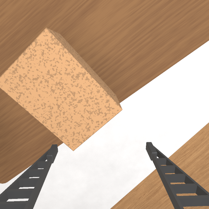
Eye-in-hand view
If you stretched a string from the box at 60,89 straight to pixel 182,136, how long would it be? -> 19.1 centimeters
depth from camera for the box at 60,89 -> 15.1 centimeters
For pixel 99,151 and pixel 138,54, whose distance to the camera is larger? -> pixel 99,151
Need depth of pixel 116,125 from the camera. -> 23.1 centimeters
